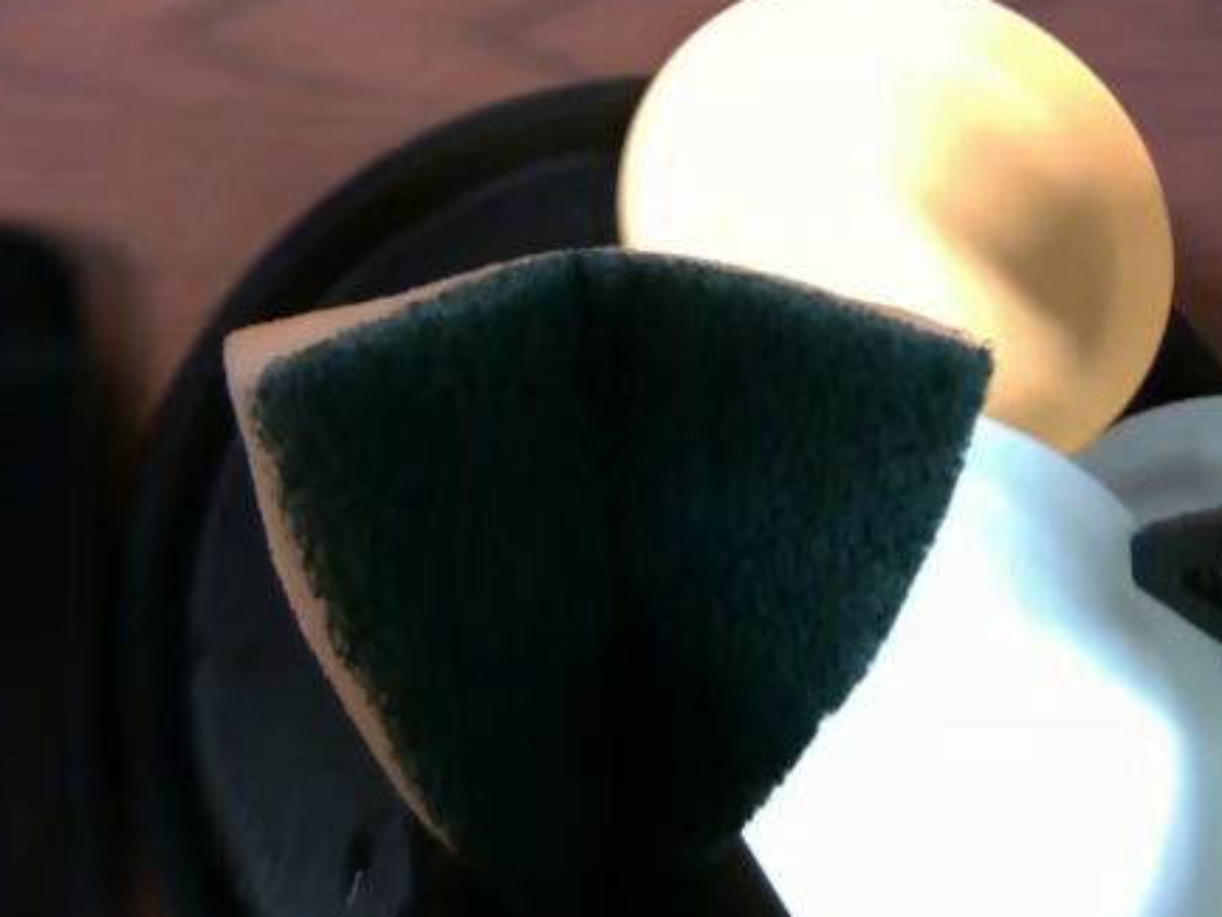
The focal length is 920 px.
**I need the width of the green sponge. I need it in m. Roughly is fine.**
The green sponge: about 0.05 m.

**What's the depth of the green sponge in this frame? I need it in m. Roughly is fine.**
The depth is 0.07 m.

